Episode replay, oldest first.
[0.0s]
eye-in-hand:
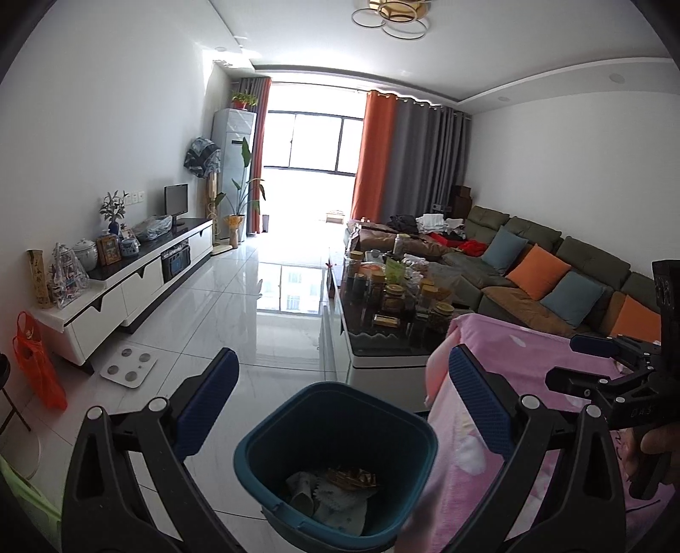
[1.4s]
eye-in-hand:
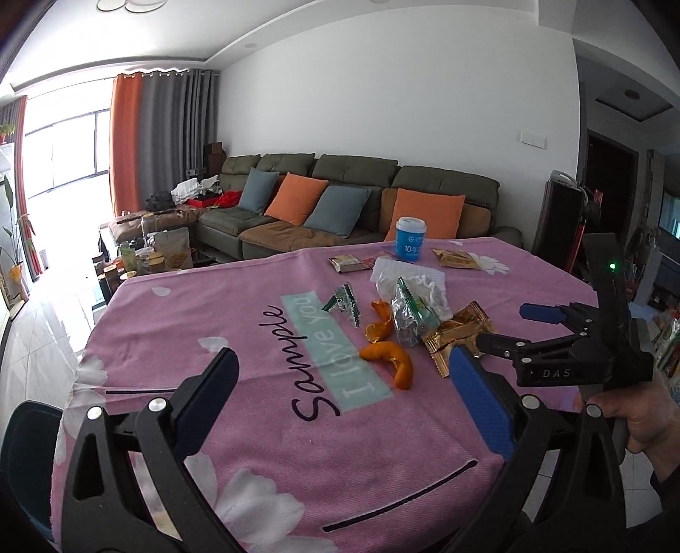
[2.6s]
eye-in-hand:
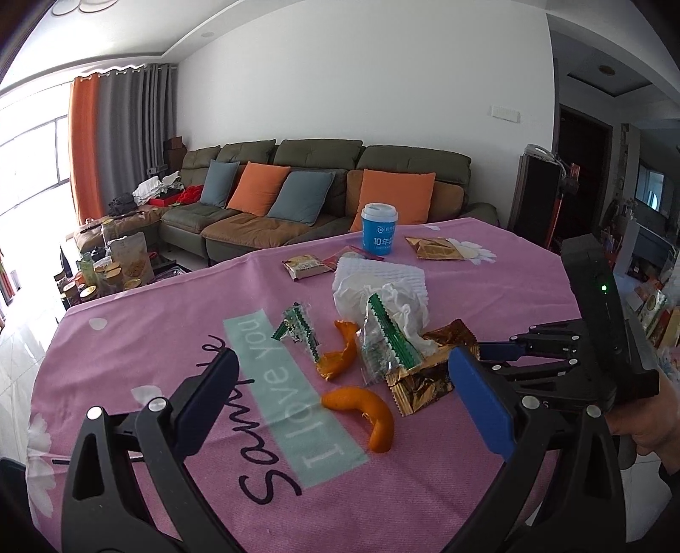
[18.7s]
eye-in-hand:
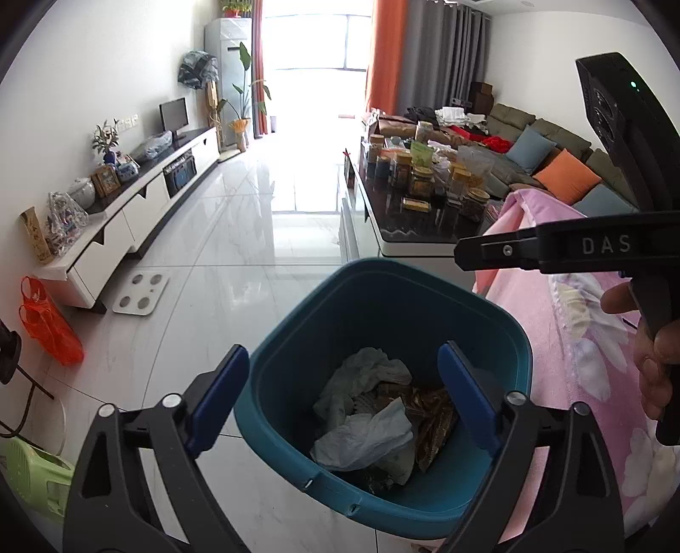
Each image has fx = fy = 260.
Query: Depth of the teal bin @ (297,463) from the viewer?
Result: 0.10 metres
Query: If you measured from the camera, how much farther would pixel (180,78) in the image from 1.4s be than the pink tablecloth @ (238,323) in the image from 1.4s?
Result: 1.97 metres
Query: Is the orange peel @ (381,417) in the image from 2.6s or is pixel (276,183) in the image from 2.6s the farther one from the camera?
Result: pixel (276,183) in the image from 2.6s
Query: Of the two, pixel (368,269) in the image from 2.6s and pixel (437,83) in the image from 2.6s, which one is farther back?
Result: pixel (437,83) in the image from 2.6s
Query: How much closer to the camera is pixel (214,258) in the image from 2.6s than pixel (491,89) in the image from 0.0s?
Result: 0.57 metres
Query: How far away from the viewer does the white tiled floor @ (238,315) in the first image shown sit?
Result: 1.69 metres
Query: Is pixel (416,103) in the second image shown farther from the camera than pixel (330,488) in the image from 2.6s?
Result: yes
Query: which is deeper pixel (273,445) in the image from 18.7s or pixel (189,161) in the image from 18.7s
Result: pixel (189,161) in the image from 18.7s
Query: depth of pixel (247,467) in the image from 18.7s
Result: 0.54 metres
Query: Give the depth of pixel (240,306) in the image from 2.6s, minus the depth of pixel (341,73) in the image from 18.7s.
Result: -2.99 metres
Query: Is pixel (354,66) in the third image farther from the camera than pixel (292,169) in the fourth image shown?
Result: no
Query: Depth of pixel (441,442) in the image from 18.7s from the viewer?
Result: 0.22 metres
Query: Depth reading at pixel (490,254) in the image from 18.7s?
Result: 0.12 metres
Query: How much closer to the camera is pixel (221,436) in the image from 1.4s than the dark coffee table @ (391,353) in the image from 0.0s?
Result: 0.70 metres
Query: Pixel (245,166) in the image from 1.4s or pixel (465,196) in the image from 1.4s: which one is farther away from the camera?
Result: pixel (245,166) in the image from 1.4s
